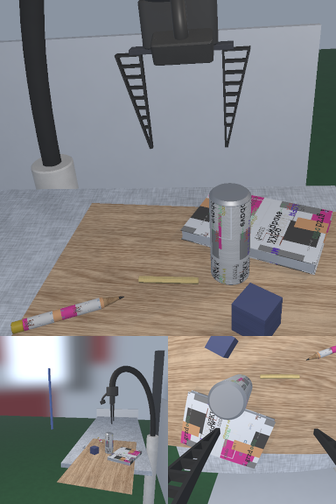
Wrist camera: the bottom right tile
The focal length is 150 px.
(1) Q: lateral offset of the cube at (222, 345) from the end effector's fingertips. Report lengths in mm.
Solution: Left by 74 millimetres
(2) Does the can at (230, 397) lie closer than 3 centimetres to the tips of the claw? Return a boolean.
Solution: False
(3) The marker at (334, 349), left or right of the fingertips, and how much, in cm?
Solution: Right by 15.2 centimetres
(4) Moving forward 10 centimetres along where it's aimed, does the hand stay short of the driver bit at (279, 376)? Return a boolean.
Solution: True
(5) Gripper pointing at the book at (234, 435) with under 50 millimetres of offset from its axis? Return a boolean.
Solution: False
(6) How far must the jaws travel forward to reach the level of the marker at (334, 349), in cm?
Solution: 16.9 centimetres
